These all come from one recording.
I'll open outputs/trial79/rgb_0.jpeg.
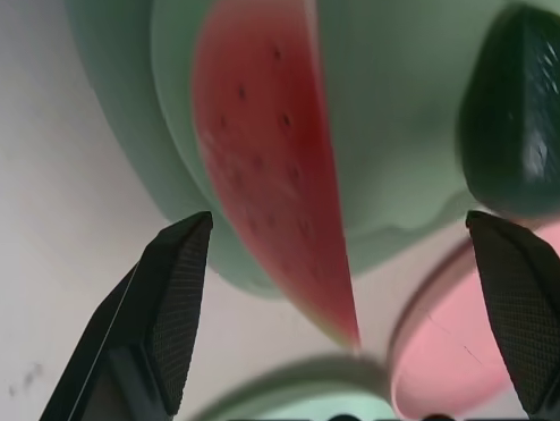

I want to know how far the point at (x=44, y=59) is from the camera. 14.6 cm
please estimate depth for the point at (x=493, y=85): 18.5 cm
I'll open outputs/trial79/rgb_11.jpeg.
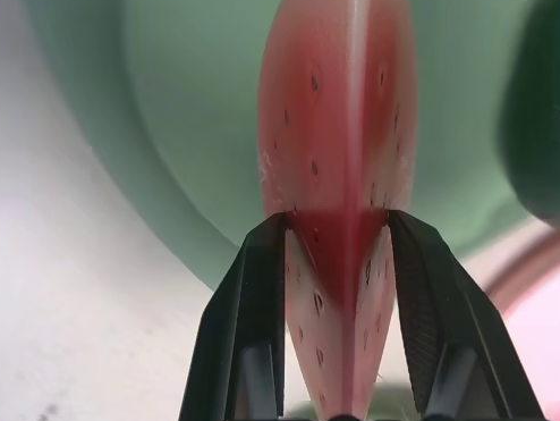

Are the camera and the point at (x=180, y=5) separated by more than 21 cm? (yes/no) no
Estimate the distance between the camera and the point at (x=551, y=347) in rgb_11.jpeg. 26.8 cm
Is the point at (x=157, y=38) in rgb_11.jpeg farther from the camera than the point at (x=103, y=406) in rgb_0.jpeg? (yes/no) yes
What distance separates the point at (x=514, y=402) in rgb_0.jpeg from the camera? 37.4 cm
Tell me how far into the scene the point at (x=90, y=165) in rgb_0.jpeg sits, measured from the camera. 16.8 cm
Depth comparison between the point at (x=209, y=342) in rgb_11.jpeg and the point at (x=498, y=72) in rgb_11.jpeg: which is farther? the point at (x=498, y=72) in rgb_11.jpeg
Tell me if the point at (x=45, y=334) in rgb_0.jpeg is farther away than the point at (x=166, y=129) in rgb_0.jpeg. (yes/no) yes
